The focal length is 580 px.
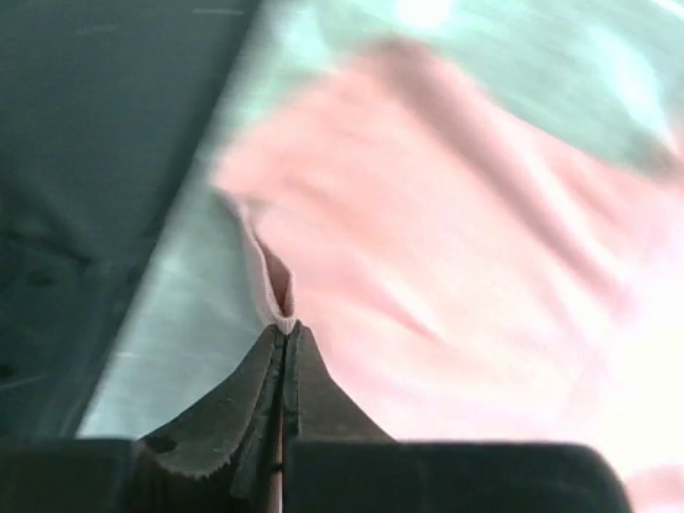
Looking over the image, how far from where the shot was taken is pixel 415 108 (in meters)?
0.201

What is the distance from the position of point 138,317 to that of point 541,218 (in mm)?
157

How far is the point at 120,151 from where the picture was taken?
0.615 feet

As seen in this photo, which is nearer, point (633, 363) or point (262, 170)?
point (262, 170)

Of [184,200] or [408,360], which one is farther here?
[408,360]

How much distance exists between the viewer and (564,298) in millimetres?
238

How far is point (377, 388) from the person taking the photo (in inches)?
9.38

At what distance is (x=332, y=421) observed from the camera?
8.4 cm

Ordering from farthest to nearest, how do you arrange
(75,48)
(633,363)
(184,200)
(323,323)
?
1. (633,363)
2. (323,323)
3. (184,200)
4. (75,48)

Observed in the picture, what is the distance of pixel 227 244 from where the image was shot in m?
0.206

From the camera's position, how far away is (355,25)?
0.188m

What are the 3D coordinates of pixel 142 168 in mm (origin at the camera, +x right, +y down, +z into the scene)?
(-68, -30, 191)

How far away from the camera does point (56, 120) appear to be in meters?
0.181

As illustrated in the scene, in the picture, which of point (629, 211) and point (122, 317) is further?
point (629, 211)

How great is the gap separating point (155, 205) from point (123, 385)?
2.93 inches

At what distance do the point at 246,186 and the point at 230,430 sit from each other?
0.430 ft

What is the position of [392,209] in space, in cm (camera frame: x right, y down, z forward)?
(1.8, -1.7, 21.2)

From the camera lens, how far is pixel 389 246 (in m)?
0.217

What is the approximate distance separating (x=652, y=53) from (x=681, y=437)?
176 millimetres

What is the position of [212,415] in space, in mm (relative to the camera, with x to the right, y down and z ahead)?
(-20, 24, 86)

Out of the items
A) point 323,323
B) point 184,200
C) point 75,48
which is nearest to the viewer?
point 75,48

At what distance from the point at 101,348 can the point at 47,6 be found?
0.388ft

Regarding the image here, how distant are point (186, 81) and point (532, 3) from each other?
11.8 cm
